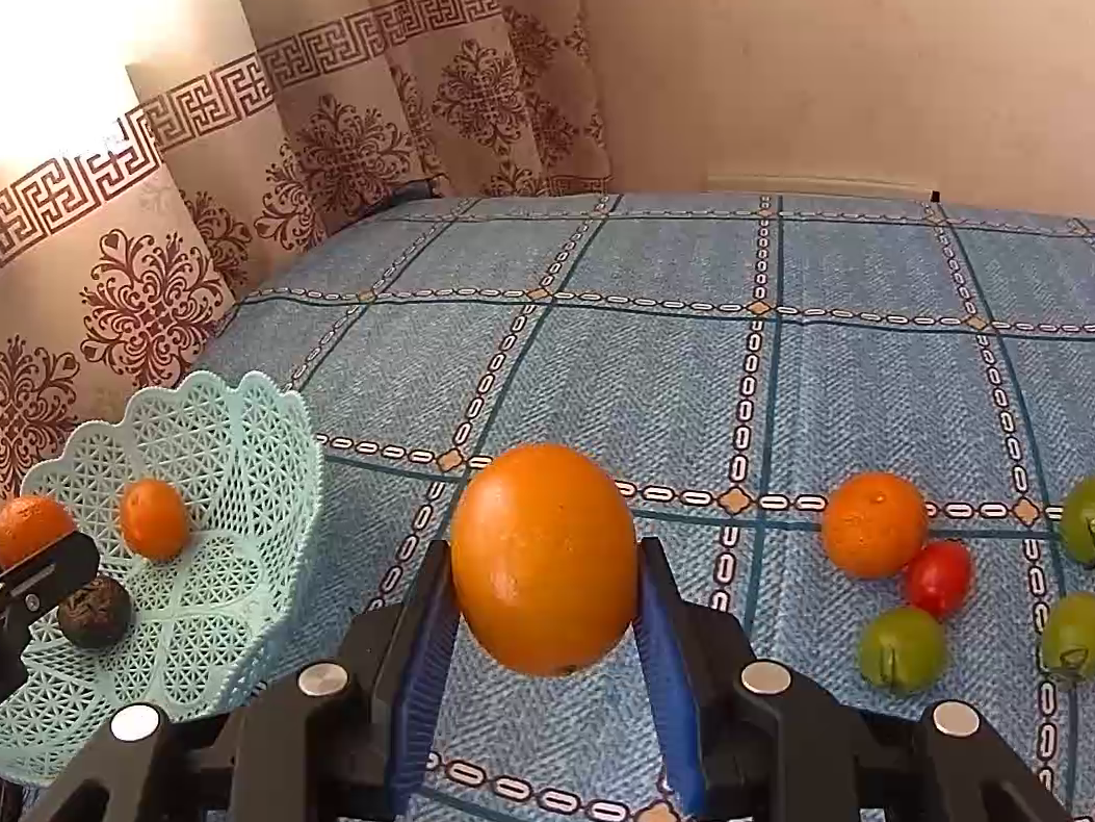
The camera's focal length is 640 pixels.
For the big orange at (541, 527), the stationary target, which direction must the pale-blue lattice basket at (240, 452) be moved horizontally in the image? right
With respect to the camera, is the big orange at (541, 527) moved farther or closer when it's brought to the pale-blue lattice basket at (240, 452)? farther
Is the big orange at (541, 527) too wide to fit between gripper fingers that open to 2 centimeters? yep
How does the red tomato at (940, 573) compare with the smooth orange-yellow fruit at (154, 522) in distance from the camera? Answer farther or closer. closer
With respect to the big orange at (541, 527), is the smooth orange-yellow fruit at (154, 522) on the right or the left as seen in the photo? left
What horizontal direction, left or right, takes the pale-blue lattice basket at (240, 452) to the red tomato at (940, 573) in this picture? right
